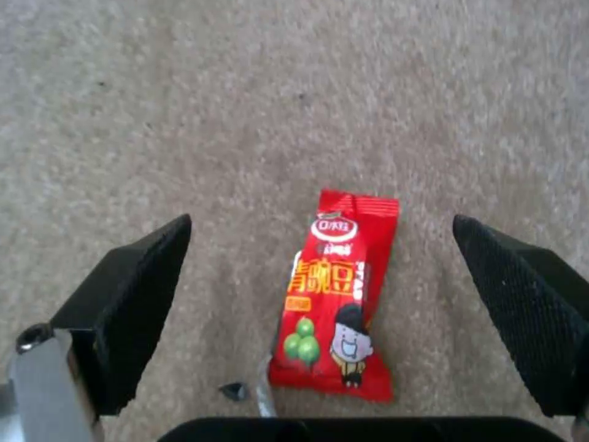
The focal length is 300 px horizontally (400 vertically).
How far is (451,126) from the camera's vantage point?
15.8 centimetres

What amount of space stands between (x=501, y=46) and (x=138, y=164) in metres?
0.20

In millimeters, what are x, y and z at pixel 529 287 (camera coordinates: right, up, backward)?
(65, -14, -83)

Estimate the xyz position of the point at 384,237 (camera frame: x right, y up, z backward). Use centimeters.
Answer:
(4.1, -0.6, -14.0)

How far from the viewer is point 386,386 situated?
12.8 centimetres

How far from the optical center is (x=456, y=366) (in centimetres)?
13.8

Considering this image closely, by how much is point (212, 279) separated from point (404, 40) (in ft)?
0.47

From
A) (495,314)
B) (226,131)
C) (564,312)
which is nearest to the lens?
(564,312)

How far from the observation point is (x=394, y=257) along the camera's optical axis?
0.15 meters

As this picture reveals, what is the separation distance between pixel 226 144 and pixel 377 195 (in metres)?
0.08

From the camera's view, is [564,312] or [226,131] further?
[226,131]

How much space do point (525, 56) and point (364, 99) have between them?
93 mm

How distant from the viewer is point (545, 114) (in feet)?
0.52

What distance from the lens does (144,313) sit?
0.289 ft

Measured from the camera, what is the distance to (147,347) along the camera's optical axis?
91 mm

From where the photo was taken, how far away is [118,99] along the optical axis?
0.16 m

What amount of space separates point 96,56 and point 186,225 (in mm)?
114

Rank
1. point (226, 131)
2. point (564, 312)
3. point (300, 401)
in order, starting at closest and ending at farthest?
point (564, 312)
point (300, 401)
point (226, 131)

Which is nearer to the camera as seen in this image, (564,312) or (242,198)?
(564,312)

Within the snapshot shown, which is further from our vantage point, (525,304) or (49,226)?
(49,226)

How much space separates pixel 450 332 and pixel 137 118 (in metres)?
0.18

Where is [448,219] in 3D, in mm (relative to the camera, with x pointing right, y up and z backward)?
(76, 0, -150)

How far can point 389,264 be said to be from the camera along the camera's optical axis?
0.480 ft
